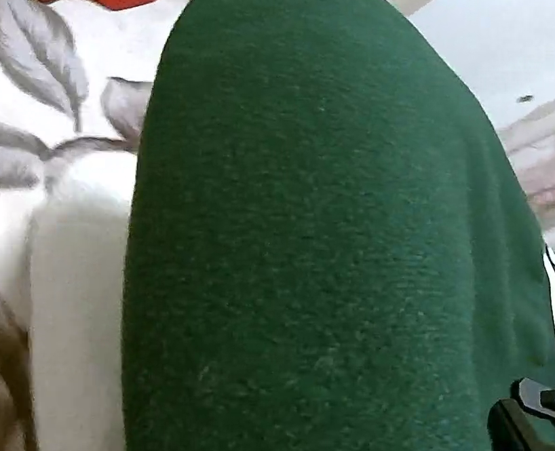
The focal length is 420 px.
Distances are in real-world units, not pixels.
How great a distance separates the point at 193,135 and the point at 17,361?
27.1cm

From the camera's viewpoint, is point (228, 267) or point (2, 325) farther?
point (2, 325)

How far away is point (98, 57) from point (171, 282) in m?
0.518

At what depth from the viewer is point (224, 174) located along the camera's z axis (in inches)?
3.05

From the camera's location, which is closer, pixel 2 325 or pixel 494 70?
pixel 2 325

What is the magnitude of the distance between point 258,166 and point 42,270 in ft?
0.893

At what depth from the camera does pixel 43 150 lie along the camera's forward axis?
14.30 inches

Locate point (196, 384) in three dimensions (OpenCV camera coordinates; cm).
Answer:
(-1.4, 2.5, 6.3)

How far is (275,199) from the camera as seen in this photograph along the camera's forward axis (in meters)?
0.073

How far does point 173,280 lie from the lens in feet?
0.232

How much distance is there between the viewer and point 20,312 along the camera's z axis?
0.278 metres

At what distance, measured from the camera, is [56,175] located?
36.5 cm

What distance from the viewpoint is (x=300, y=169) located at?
0.248 feet

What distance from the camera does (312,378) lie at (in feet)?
0.197

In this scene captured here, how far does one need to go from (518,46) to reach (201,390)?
1.740 metres

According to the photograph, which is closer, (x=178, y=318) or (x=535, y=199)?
(x=178, y=318)

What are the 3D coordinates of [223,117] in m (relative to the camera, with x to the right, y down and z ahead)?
(-0.012, -0.022, 0.085)
